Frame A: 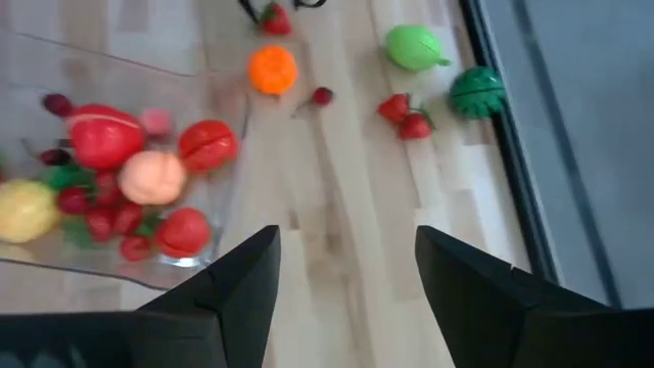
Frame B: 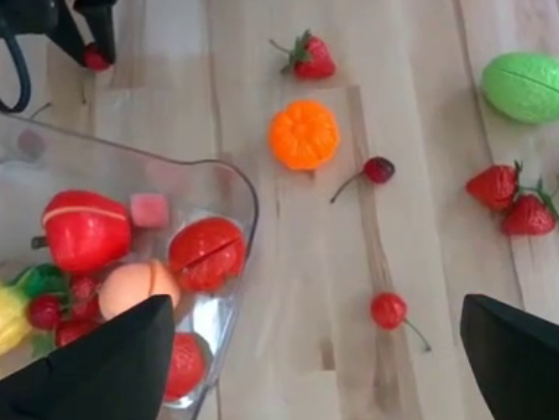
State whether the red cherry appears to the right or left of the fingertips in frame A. Left.
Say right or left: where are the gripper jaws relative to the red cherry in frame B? Right.
